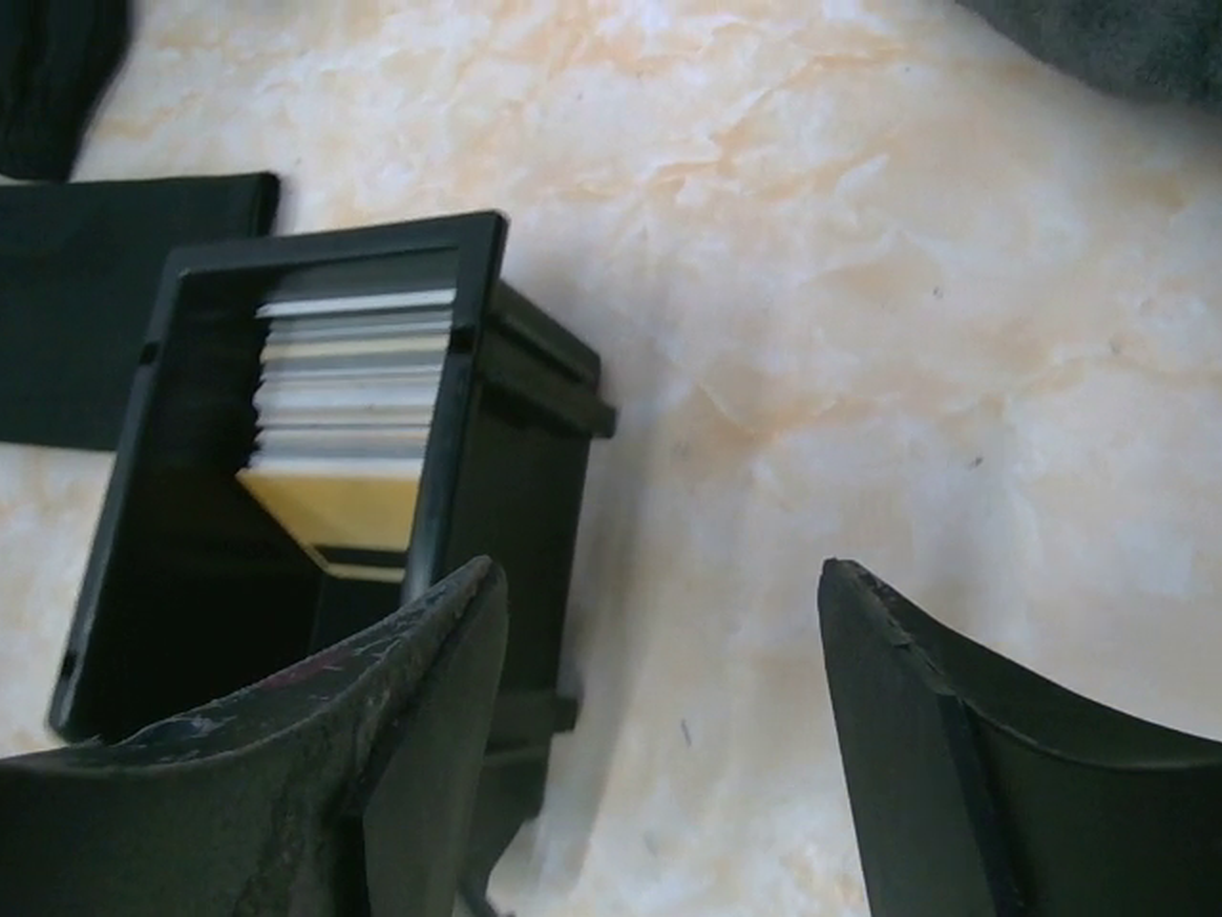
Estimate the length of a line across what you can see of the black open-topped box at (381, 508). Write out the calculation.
Real size ~ 13.2 cm
Edges: (120, 442), (571, 557)
Size in the image = sqrt((571 - 120)**2 + (557 - 442)**2) = 465 px
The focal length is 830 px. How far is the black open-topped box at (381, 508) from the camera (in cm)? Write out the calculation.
Distance from the camera = focal length * real size / size in the image = 830 * 13.2 / 465 = 23.6 cm
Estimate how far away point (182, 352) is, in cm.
24.2
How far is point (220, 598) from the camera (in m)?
0.255
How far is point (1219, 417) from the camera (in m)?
0.205
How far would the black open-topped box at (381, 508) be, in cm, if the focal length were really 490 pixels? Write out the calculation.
Distance from the camera = focal length * real size / size in the image = 490 * 13.2 / 465 = 13.9 cm
